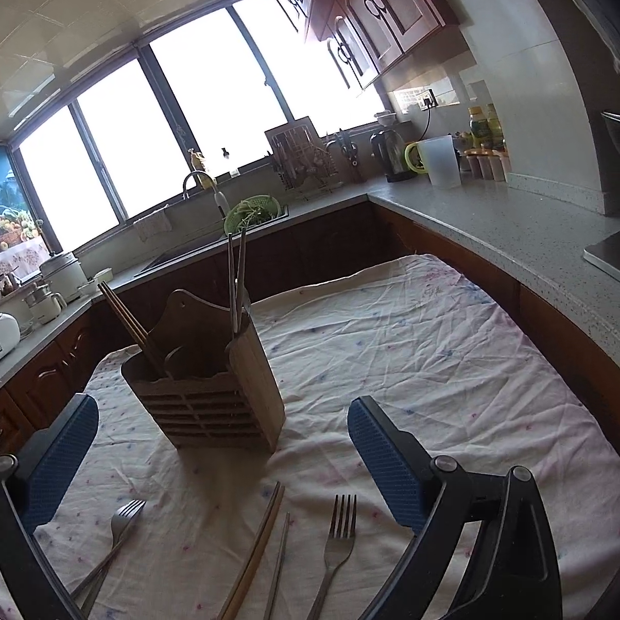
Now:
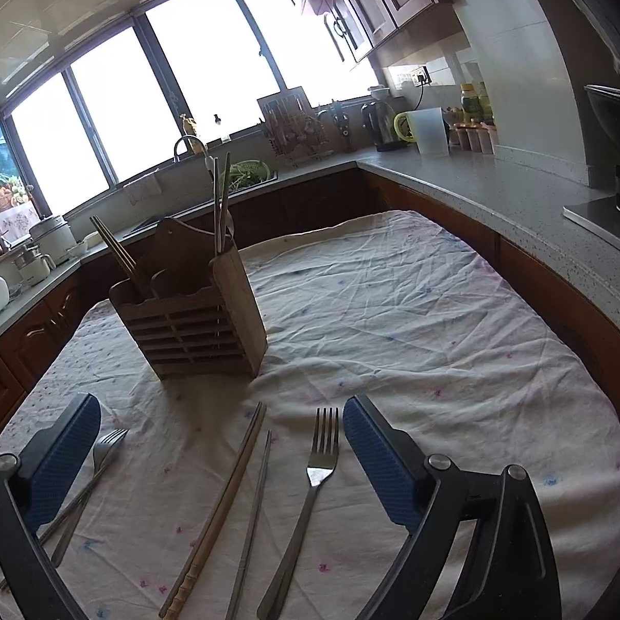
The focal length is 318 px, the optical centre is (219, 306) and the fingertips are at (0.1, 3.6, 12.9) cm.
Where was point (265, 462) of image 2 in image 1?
[283, 544]
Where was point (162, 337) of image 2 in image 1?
[178, 413]
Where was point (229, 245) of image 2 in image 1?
[246, 323]
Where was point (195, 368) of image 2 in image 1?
[213, 442]
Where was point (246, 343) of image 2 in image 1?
[264, 421]
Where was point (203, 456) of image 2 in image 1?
[222, 536]
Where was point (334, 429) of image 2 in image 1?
[351, 513]
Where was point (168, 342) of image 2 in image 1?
[184, 418]
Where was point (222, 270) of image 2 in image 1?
[238, 354]
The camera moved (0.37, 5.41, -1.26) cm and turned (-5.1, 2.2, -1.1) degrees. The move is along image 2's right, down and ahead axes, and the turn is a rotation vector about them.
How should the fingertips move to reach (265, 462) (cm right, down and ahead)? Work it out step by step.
In image 1: (283, 544)
Lens distortion: too large to triangulate
Depth ≈ 24.2 cm
Right of the camera ≈ 3.8 cm
Down from the camera ≈ 13.0 cm
Offset = (right, down, depth) − fingertips = (3.8, 13.0, 24.2) − (0.1, 3.6, 12.9) = (3.7, 9.4, 11.3) cm
Between the fingers? no
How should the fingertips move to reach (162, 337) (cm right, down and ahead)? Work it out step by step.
In image 1: (178, 413)
Lens distortion: too large to triangulate
Depth ≈ 36.9 cm
Right of the camera ≈ -6.8 cm
Down from the camera ≈ 3.6 cm
Offset = (right, down, depth) − fingertips = (-6.8, 3.6, 36.9) − (0.1, 3.6, 12.9) = (-6.9, 0.0, 24.0) cm
Between the fingers? no
